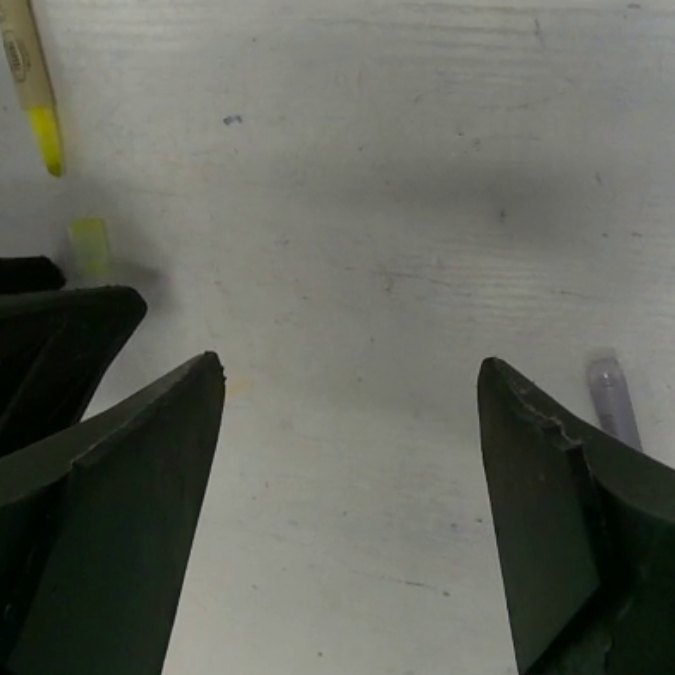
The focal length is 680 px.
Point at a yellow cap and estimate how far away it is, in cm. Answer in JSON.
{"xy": [42, 117], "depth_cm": 24.5}
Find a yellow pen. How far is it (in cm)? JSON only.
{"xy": [35, 81], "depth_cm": 23.9}
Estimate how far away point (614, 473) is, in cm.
8.5
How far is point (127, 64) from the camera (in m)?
0.234
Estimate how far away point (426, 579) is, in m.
0.273
